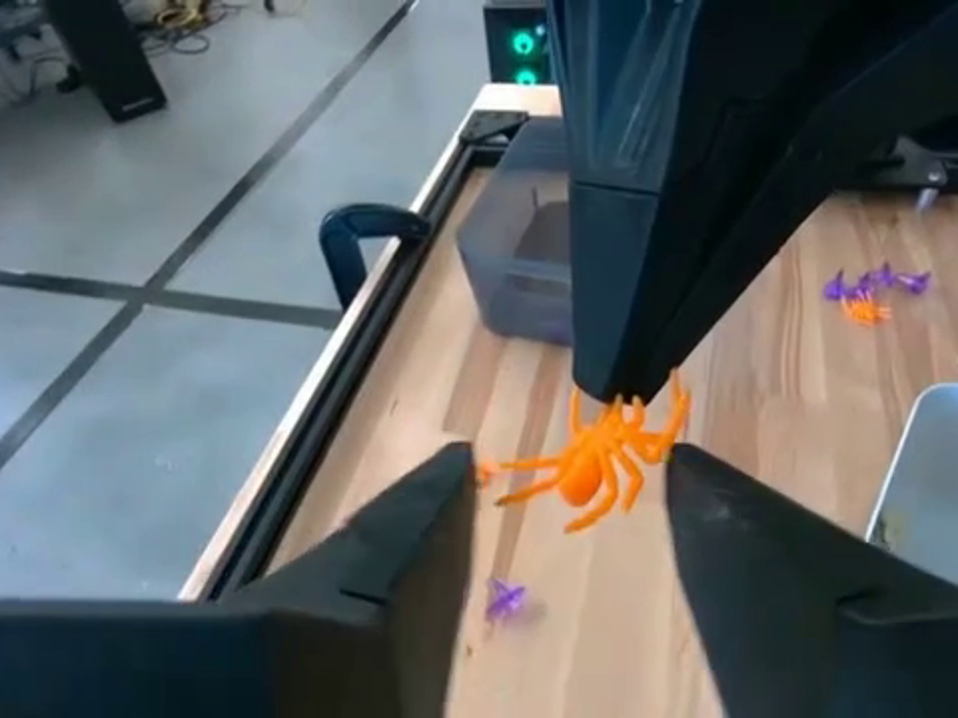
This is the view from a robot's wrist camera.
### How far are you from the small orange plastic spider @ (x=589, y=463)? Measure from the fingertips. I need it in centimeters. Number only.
0.4

